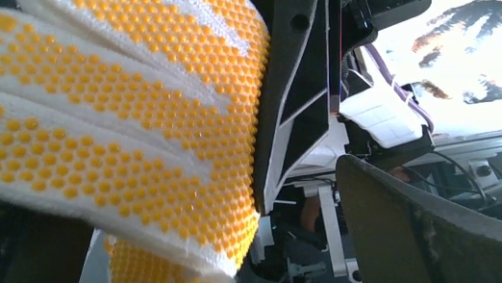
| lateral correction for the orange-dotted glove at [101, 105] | left |
